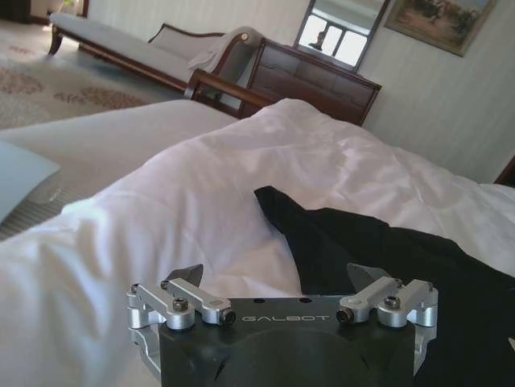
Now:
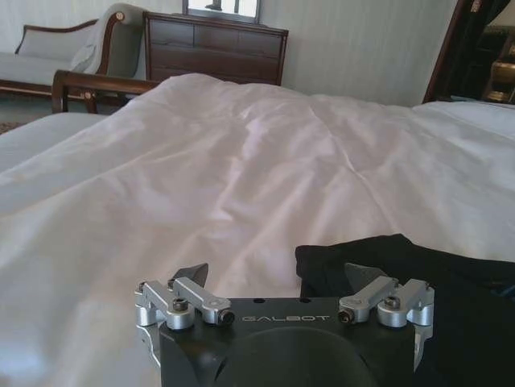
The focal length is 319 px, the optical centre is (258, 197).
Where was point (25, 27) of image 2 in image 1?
[163, 24]
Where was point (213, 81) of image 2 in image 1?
[315, 111]
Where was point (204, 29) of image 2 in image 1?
[308, 65]
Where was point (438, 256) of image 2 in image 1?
[472, 260]
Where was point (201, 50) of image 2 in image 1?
[299, 81]
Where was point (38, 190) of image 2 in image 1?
[245, 144]
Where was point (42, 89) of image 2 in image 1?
[162, 76]
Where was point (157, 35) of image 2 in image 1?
[267, 59]
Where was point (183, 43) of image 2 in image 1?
[286, 72]
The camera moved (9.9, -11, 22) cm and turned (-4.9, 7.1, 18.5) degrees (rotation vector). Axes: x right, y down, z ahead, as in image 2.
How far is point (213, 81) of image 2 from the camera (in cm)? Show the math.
Same point in image 1: (315, 111)
Lens distortion: small
Corrected for the turn = (315, 111) rotated by (4.9, -7.1, -18.5) degrees = (242, 75)
Disparity in x = 242 − 213 = 29 px
Pixels from centre = 242 − 258 = -16 px
Depth = (focal length × move right − pixels from centre × move ahead) ÷ disparity = (319 × 9.9 − (-16) × 22) ÷ 29 = (3158.1 − (-352)) ÷ 29 = 3510.1 ÷ 29 = 121.0 cm
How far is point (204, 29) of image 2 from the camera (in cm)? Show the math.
Same point in image 1: (308, 65)
Lens distortion: small
Corrected for the turn = (308, 65) rotated by (4.9, -7.1, -18.5) degrees = (220, 30)
Disparity in x = 220 − 204 = 16 px
Pixels from centre = 220 − 258 = -38 px
Depth = (focal length × move right − pixels from centre × move ahead) ÷ disparity = (319 × 9.9 − (-38) × 22) ÷ 16 = (3158.1 − (-836)) ÷ 16 = 3994.1 ÷ 16 = 249.6 cm
